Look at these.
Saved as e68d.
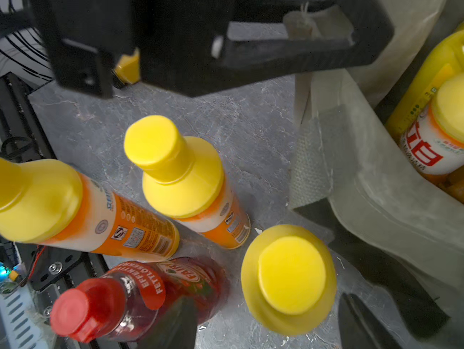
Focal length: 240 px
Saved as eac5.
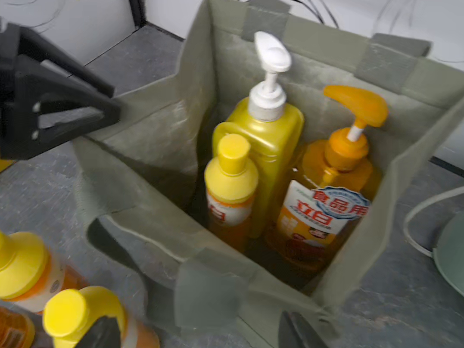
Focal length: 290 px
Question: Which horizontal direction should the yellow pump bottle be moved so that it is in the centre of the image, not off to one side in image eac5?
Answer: left

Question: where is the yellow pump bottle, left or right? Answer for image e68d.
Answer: left

